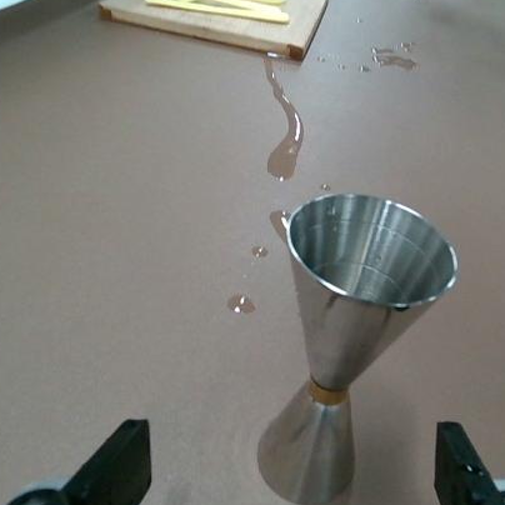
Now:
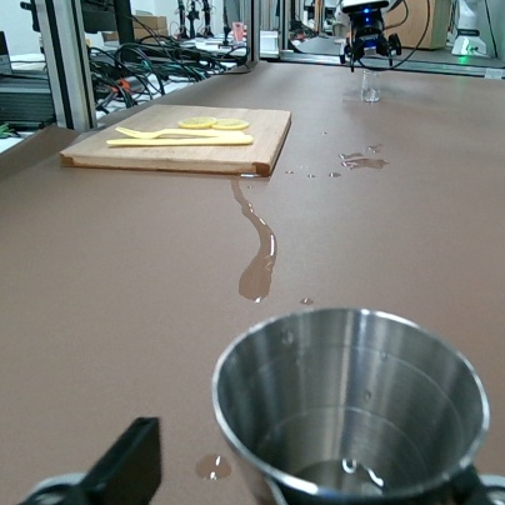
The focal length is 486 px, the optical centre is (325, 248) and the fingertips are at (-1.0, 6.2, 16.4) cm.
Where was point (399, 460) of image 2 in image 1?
[391, 301]
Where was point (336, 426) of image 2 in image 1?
[355, 277]
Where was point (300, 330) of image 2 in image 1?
[344, 207]
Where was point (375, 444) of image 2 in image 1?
[377, 291]
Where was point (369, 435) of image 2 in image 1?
[374, 285]
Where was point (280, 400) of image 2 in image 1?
[323, 251]
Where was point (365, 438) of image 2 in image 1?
[371, 287]
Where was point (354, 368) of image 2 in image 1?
[374, 239]
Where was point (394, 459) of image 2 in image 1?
[388, 301]
